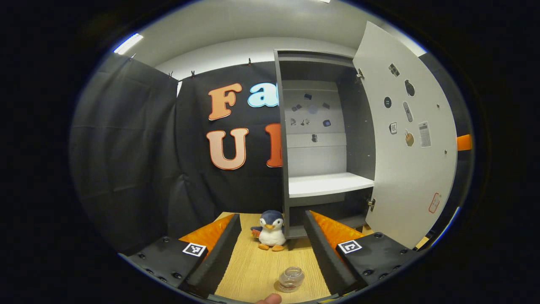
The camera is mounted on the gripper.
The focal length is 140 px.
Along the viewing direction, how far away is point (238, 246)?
19.7 inches
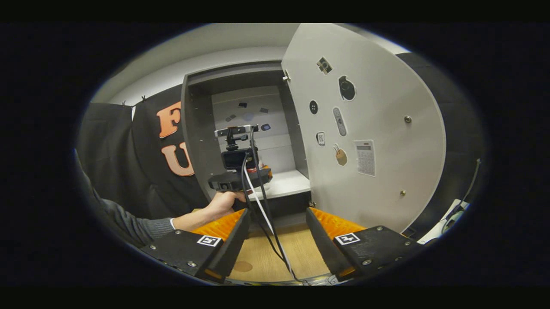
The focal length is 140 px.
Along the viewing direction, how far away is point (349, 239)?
2.1 inches
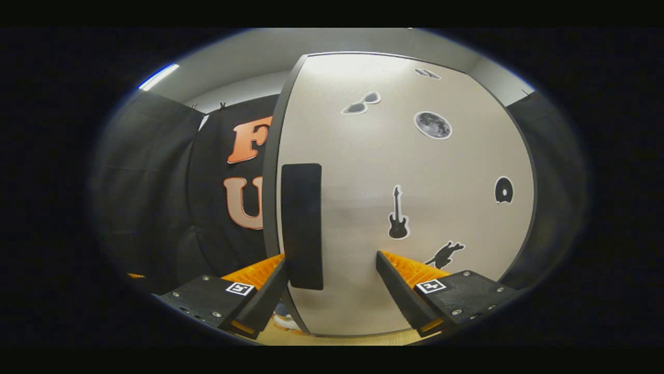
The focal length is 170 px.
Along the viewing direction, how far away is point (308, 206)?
4.5 inches
